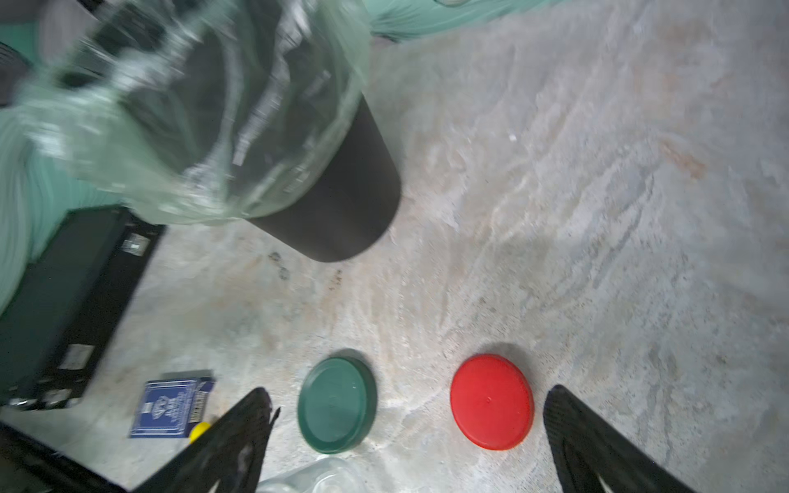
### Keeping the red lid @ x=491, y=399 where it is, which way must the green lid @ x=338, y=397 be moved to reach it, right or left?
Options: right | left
right

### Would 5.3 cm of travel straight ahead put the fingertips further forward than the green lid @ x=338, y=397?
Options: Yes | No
No

